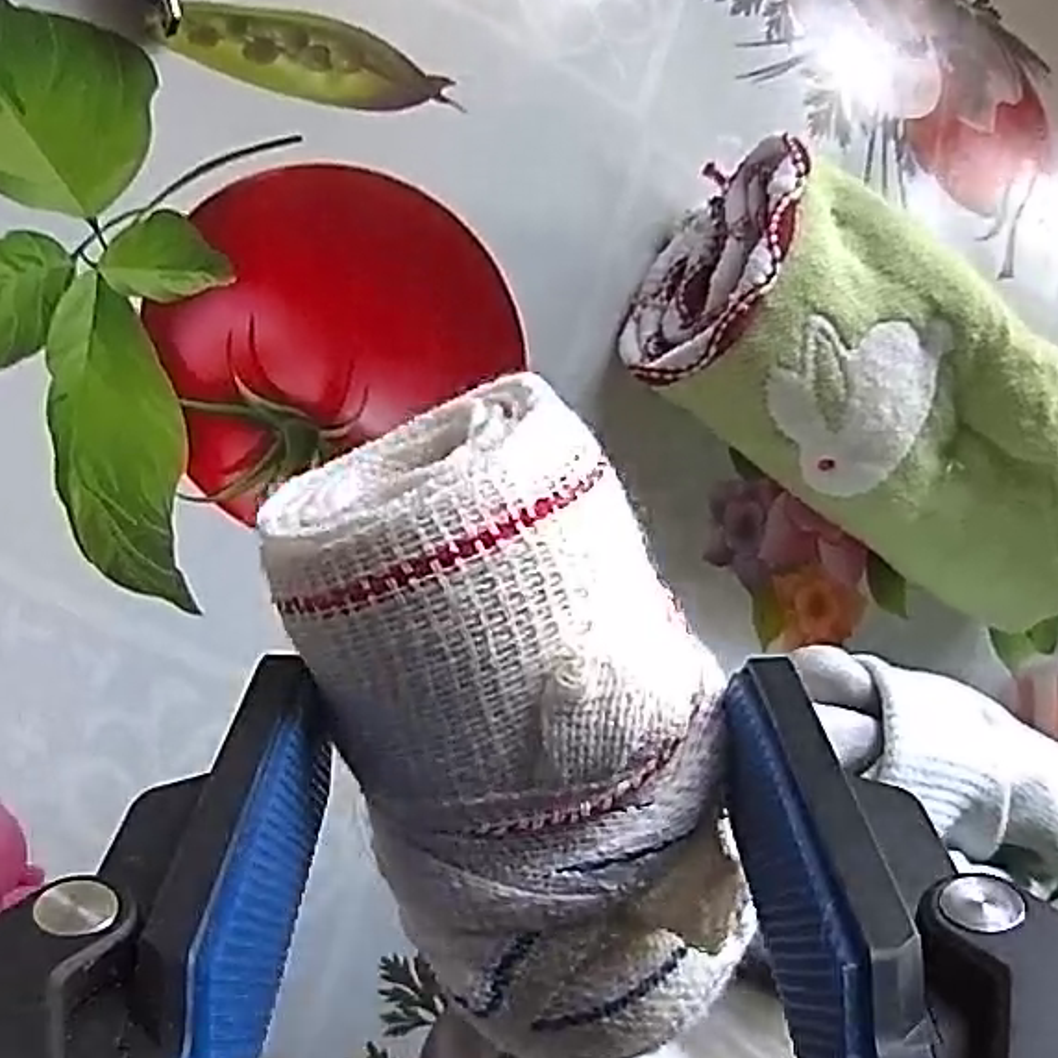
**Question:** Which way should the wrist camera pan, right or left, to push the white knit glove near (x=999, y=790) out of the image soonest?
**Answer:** left

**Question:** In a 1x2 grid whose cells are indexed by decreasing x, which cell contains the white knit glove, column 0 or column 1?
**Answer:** column 0

